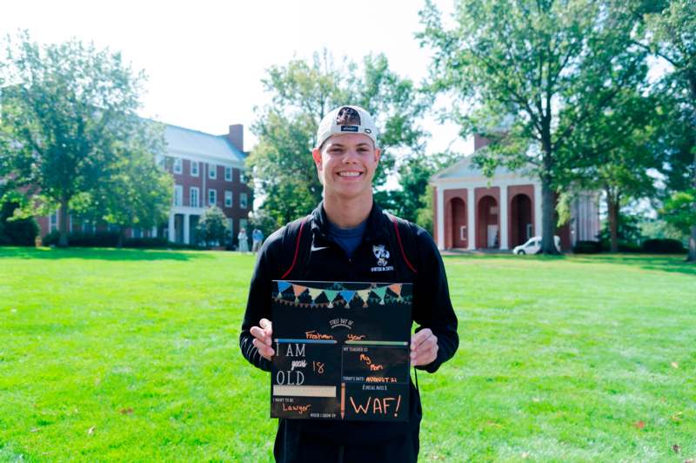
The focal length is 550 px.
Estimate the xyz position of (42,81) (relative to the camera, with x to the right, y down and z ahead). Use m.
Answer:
(-20.25, -9.94, 36.75)

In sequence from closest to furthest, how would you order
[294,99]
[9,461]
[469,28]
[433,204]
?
[9,461]
[469,28]
[294,99]
[433,204]

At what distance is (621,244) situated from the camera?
53.1 meters

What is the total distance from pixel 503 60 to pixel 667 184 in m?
17.4

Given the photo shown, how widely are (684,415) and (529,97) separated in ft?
110

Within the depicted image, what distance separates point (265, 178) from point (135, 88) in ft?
48.2

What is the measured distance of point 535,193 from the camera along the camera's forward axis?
5303cm

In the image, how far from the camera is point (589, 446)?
486cm

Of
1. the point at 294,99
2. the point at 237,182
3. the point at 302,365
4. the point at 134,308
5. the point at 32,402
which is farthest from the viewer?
the point at 237,182

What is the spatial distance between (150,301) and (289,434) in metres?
9.78

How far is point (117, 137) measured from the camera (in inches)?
1550

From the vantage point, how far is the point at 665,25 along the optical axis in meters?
28.9

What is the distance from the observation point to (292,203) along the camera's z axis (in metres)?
54.4

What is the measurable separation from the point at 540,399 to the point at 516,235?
51.9 m

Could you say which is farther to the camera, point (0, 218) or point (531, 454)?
point (0, 218)

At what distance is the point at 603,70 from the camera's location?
3294 centimetres

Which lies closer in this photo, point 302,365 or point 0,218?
point 302,365

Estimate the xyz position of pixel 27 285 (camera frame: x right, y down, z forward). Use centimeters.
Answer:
(-763, 127, 1320)

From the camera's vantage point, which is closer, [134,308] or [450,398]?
[450,398]

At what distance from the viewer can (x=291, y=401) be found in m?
2.35

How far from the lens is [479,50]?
118 feet

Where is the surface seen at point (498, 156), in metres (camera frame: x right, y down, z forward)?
(10.29, -5.16, 38.03)

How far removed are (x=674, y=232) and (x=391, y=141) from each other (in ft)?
107
